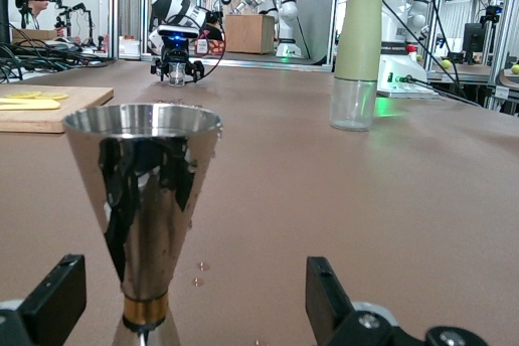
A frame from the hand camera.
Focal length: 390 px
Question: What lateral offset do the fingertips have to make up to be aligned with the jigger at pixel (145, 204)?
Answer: 10 millimetres to the left, more or less.

